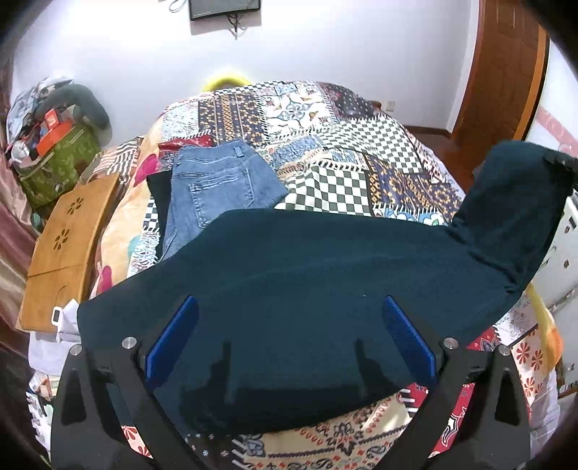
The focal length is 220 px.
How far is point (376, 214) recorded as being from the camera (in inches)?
13.84

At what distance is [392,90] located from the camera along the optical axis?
1.399 meters

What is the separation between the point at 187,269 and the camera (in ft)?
0.795

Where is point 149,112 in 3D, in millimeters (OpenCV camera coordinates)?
(-943, -798, 1101)

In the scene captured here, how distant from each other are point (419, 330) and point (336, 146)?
388 mm

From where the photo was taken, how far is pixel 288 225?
265mm

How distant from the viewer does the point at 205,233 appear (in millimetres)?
273

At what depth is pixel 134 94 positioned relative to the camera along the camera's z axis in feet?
3.138

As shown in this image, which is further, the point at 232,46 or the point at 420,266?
the point at 232,46

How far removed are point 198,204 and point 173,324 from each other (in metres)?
0.331

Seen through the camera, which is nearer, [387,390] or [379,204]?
[387,390]

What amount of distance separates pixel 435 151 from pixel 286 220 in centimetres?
194.8

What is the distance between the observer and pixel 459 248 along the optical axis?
0.809 ft

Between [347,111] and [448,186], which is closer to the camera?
[448,186]

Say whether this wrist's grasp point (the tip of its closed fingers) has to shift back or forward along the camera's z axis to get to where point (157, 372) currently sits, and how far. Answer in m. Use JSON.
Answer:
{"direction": "back", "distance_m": 0.072}

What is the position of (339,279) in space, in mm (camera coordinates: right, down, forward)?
(47, 46, 211)

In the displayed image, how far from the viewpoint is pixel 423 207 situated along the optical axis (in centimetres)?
38.3

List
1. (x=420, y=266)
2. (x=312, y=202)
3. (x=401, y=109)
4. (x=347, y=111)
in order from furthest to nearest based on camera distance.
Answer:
(x=401, y=109) > (x=347, y=111) > (x=312, y=202) > (x=420, y=266)

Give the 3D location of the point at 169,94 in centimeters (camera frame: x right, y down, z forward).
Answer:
(-77.6, -88.3, 106.5)

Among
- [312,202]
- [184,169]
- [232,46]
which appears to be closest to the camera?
[312,202]

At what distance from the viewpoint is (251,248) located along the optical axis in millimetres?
246

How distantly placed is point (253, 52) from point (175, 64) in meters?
0.491

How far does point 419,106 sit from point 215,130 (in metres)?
1.916

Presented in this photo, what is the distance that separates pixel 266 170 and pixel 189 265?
0.730ft

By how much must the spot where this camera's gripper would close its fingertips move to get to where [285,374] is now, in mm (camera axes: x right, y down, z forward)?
(-4, 78, 21)

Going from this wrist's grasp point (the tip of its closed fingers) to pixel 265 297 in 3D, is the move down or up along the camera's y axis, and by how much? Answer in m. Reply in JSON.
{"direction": "down", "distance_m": 0.026}

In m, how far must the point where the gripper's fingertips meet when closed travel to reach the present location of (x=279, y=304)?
0.074
